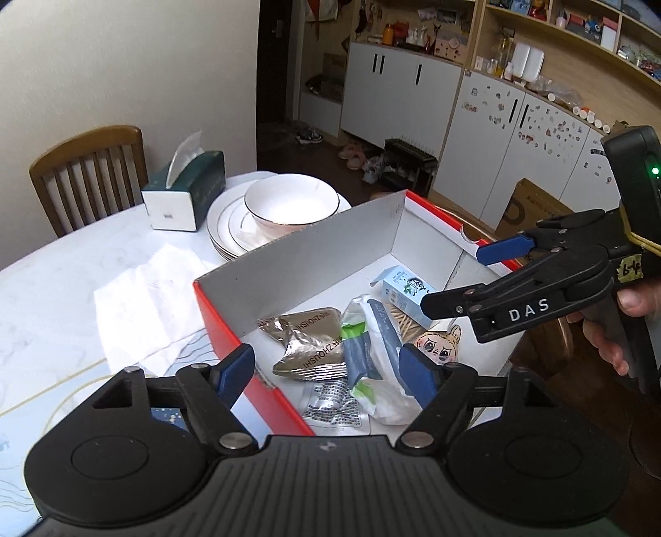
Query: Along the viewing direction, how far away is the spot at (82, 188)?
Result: 0.833 m
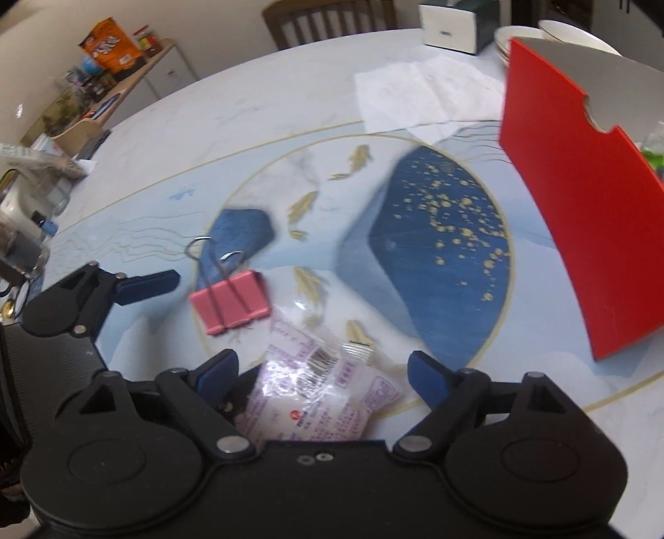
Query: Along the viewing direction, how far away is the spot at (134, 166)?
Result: 0.384 m
